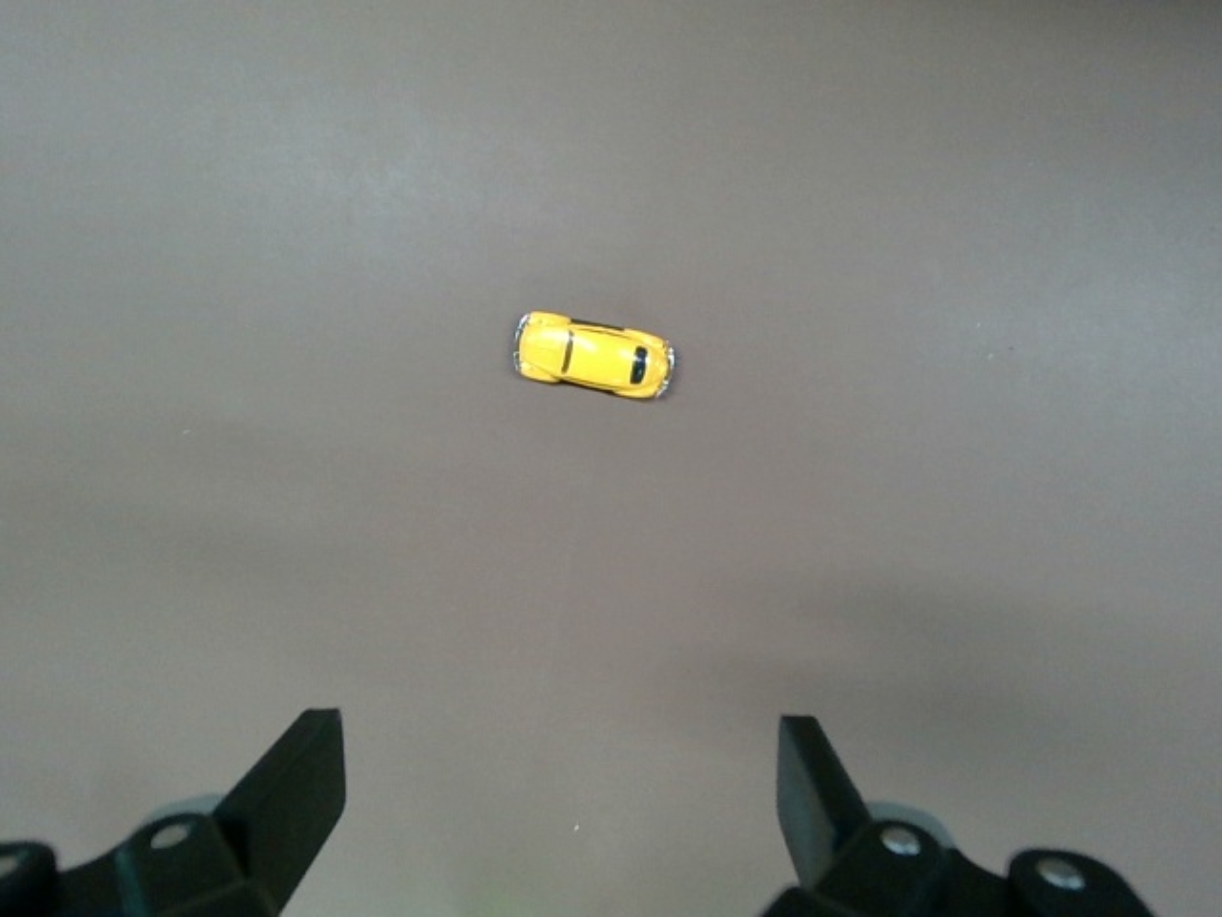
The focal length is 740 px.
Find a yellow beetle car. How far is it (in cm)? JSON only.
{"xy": [558, 348], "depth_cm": 50.9}
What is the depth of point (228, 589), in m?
0.581
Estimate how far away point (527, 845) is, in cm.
59.4
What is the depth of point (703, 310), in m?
0.530
